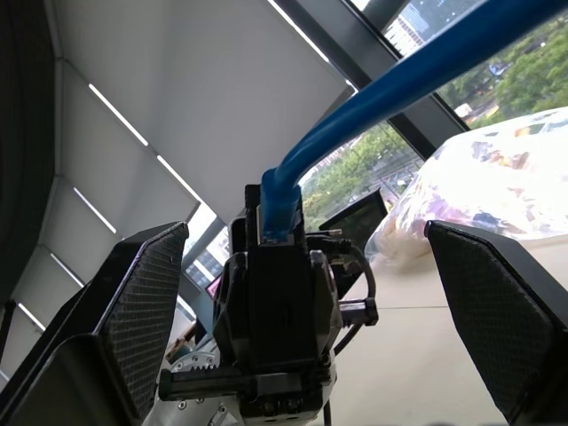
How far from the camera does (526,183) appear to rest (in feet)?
1.358

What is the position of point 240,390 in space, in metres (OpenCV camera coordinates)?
(-0.016, 0.073, 0.144)

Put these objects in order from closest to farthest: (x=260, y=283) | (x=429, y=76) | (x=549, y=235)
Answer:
1. (x=429, y=76)
2. (x=260, y=283)
3. (x=549, y=235)

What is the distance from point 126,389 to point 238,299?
6.9 cm

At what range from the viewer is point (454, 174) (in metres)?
0.521

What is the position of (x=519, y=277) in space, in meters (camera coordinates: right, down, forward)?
(0.046, 0.012, 0.066)

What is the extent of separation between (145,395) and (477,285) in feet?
0.246

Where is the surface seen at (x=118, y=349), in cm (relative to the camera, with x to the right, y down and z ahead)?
(-2.8, 2.4, 6.2)

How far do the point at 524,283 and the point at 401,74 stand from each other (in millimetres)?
45

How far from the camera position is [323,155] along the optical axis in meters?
0.082

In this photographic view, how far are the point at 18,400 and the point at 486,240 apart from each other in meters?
0.092

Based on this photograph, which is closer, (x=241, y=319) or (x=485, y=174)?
(x=241, y=319)

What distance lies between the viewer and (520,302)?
6.4cm

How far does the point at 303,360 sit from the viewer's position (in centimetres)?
13.0

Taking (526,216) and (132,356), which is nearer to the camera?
(132,356)

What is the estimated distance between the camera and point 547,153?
41.7 centimetres

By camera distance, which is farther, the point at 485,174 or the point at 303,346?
the point at 485,174

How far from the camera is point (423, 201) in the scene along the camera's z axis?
21.18 inches

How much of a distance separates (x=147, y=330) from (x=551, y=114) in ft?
1.831

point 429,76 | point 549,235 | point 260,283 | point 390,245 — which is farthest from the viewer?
point 390,245

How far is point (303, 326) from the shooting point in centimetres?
12.9

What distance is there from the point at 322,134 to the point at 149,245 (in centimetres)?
4.6

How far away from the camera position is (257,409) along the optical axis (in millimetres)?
144
